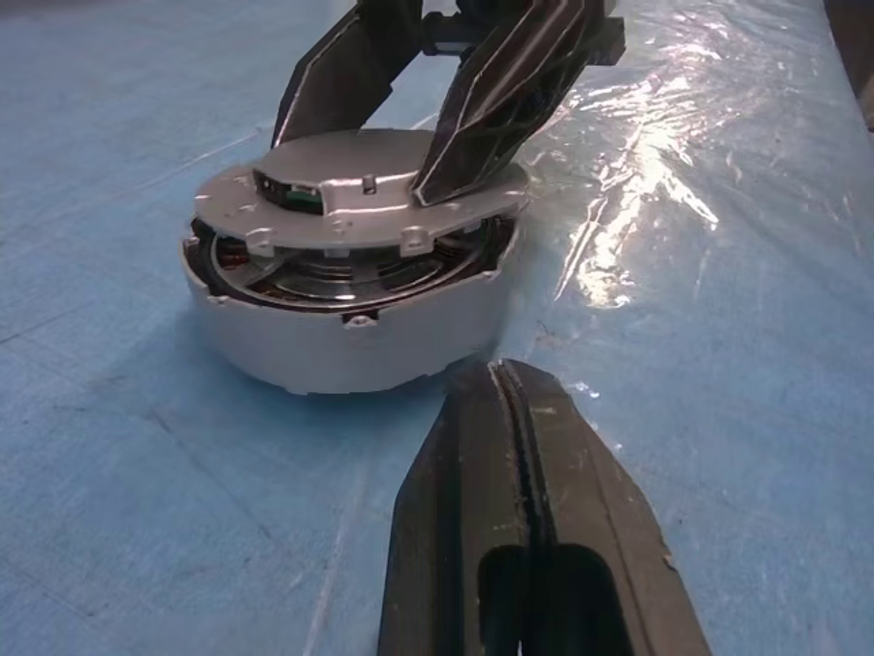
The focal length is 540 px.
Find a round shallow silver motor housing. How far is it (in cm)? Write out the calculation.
Pixel: (332, 286)
Opposite edges: (183, 261), (514, 261)
Size in pixels = 514 - 183 = 331 px
Actual size ≈ 8.2 cm
Depth = focal length * actual size / size in pixels = 540 * 8.2 / 331 = 13.4 cm
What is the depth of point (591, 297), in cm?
19.1
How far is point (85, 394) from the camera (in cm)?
14.5
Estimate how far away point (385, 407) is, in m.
0.15
